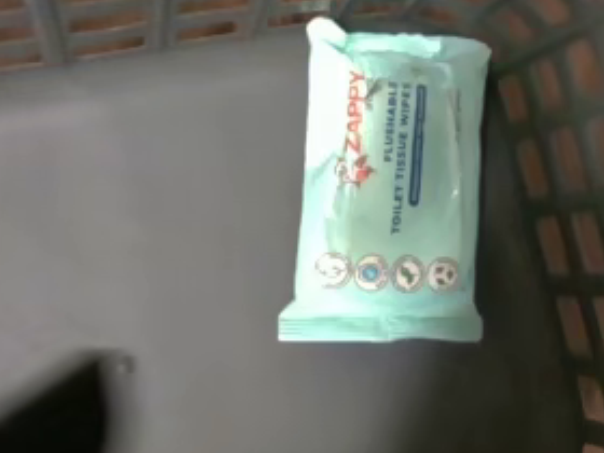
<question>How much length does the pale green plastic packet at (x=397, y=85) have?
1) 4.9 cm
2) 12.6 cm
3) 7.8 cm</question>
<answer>2) 12.6 cm</answer>
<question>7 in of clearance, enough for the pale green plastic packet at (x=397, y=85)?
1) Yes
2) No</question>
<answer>1) Yes</answer>
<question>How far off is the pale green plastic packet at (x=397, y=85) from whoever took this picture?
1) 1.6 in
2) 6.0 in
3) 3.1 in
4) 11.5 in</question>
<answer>4) 11.5 in</answer>
